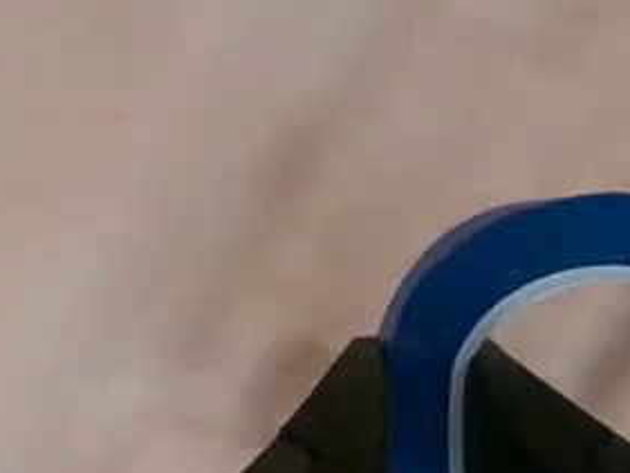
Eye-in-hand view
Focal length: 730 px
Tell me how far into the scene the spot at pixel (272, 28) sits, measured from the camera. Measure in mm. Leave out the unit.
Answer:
187
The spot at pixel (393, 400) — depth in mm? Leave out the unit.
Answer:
94
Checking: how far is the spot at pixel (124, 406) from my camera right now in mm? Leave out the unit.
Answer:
193
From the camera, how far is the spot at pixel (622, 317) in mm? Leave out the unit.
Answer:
193
